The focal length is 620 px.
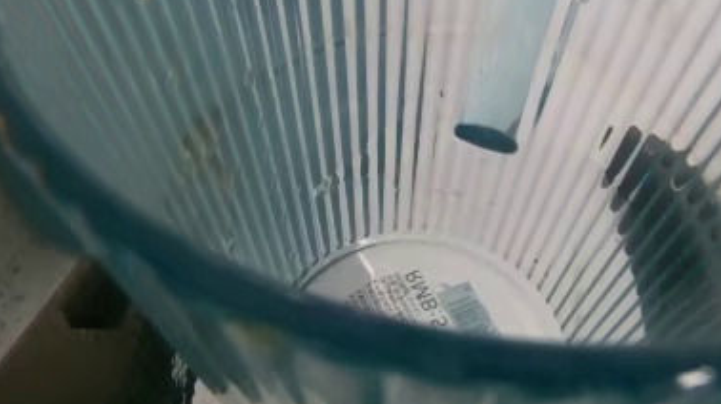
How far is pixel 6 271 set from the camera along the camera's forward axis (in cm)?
23.1

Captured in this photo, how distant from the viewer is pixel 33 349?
76 mm

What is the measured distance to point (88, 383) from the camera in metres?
0.07

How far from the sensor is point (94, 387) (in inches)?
2.86

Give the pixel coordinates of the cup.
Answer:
[397,166]
